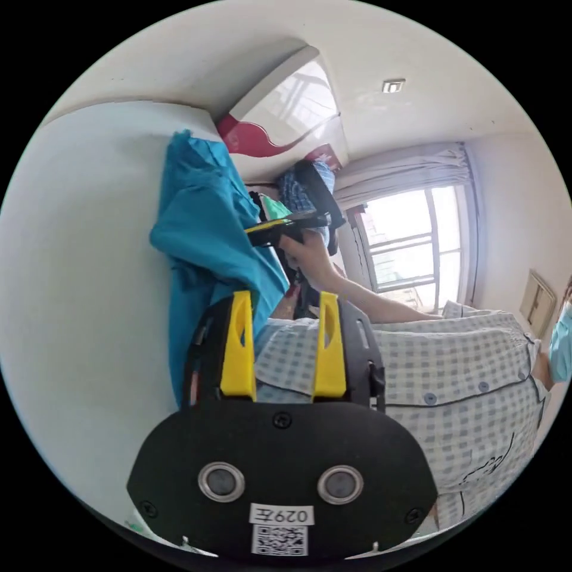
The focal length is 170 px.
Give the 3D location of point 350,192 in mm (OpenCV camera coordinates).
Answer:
(872, -1430, 2079)

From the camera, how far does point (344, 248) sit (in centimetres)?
292.0

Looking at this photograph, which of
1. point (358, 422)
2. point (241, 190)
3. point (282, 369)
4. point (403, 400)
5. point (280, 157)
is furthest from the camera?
point (280, 157)

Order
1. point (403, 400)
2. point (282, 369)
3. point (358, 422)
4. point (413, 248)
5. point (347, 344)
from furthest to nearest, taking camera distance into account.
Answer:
1. point (413, 248)
2. point (282, 369)
3. point (403, 400)
4. point (347, 344)
5. point (358, 422)

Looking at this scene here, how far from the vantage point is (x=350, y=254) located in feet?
9.697

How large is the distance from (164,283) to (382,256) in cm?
346.9

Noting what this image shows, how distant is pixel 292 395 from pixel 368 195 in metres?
2.612

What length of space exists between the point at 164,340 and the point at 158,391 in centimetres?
7.1

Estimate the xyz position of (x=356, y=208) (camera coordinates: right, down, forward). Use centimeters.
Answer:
(106.3, -133.0, 236.8)

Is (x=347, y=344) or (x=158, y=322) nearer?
(x=347, y=344)

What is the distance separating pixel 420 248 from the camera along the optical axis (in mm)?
2532

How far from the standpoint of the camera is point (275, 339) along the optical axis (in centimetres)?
31.7

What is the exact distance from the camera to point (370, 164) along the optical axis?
5.615ft

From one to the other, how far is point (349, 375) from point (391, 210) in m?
3.161

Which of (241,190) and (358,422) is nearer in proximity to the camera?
(358,422)

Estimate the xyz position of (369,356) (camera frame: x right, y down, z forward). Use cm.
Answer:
(4.0, 3.3, 7.5)

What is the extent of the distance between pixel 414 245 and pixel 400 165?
1.544 metres

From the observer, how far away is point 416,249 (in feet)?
8.499

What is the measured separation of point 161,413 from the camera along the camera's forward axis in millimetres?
145

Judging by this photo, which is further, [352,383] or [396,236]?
[396,236]

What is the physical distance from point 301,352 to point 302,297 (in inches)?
29.24

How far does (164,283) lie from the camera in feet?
0.645

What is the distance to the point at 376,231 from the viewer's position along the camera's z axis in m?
2.680
